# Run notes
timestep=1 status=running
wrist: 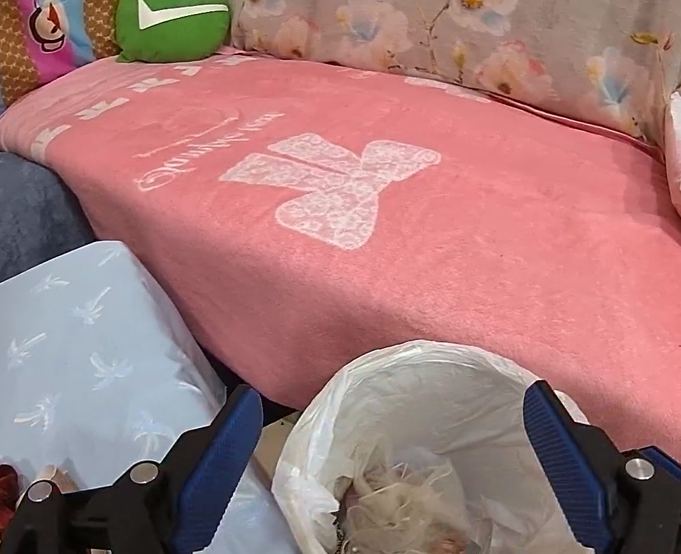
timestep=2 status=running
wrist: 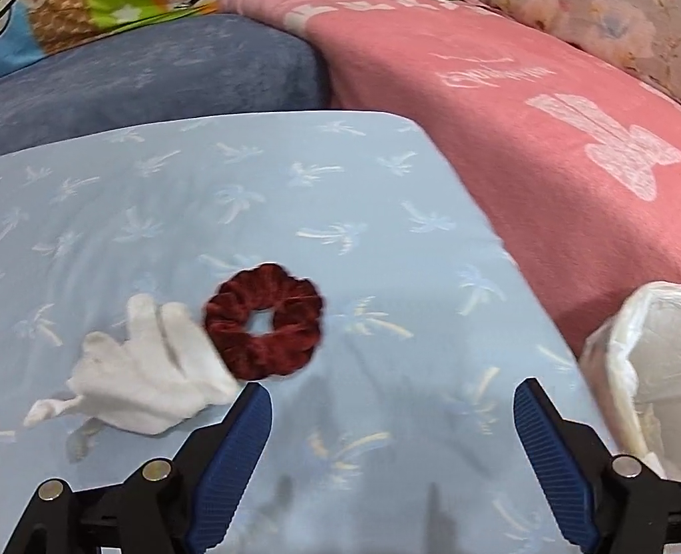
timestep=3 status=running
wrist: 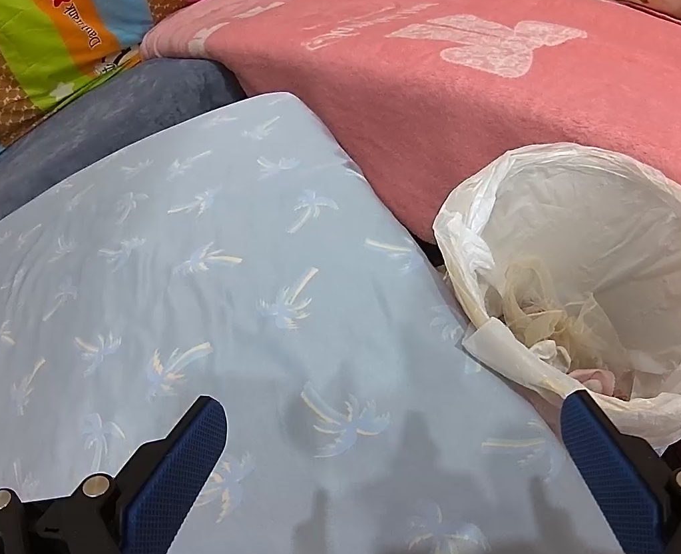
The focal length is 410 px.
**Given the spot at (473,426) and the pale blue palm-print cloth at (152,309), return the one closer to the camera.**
the spot at (473,426)

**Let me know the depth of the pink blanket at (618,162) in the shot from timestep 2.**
approx. 398 millimeters

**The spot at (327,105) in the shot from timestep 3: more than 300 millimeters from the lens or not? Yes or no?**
yes

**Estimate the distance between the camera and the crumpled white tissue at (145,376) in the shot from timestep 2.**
approx. 216 millimeters

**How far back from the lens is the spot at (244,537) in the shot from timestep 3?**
approx. 178 millimeters

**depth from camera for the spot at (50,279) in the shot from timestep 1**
approx. 402 millimeters

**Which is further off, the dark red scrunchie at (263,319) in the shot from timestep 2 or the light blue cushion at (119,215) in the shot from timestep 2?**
the light blue cushion

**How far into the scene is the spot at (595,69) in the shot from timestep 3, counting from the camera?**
approx. 374 millimeters

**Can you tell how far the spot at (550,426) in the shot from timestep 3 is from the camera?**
approx. 189 millimeters

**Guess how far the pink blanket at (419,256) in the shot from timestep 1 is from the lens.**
approx. 402 millimeters

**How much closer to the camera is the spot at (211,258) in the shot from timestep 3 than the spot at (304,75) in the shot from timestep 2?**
377 millimeters

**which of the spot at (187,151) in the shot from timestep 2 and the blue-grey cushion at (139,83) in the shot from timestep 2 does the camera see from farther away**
the blue-grey cushion at (139,83) in the shot from timestep 2

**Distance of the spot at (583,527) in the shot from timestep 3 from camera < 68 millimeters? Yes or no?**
no

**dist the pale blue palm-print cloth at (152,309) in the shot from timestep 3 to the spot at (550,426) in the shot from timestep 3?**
approx. 282 millimeters

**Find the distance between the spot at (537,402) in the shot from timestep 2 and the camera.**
approx. 94 millimeters

